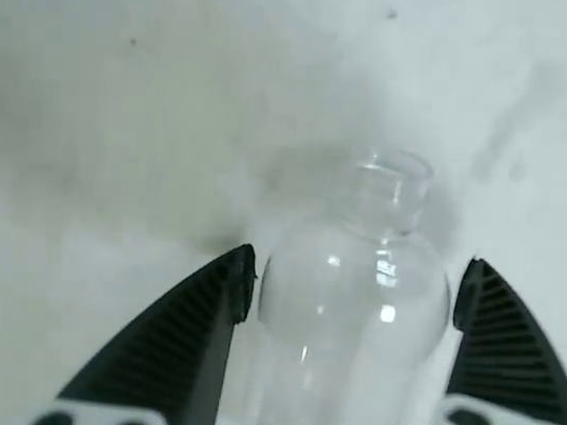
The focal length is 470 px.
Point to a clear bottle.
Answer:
(349, 320)

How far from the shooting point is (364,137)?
13.6cm

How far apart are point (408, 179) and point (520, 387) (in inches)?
2.73

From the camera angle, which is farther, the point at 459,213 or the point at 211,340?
the point at 459,213

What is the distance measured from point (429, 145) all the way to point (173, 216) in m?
0.08

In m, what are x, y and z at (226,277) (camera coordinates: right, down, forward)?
(-0.014, 0.017, 0.121)

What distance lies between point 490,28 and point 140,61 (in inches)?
3.65

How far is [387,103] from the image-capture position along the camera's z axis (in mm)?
132

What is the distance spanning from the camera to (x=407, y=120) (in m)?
0.13

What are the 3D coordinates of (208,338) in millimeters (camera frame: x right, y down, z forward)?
(-16, 27, 103)

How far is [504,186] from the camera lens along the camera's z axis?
0.14 metres

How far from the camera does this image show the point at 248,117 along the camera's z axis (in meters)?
0.13

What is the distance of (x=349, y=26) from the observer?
124mm

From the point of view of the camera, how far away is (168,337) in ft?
0.33

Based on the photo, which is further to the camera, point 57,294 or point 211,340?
point 57,294

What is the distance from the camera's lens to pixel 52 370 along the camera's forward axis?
6.49 inches

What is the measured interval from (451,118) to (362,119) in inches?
1.01
